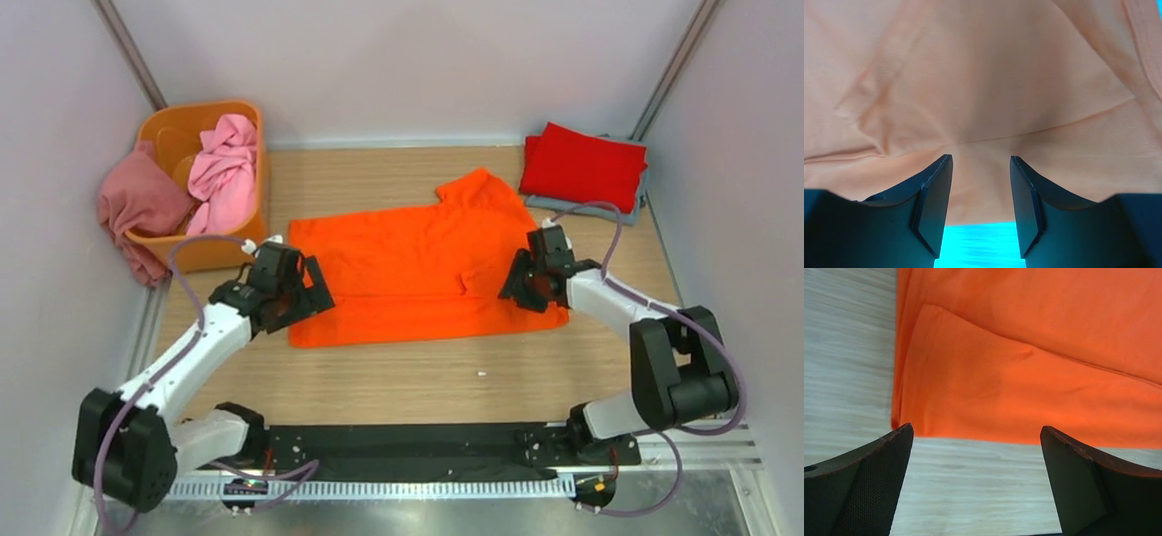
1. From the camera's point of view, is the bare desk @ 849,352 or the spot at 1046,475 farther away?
The spot at 1046,475.
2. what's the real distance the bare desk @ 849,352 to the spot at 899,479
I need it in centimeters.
11.7 cm.
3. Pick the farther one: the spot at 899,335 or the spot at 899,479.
The spot at 899,335.
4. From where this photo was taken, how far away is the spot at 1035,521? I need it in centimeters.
32.1 cm.
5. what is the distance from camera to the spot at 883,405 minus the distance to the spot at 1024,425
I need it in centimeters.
-5.1 cm.
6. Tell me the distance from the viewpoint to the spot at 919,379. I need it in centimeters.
19.8 cm.
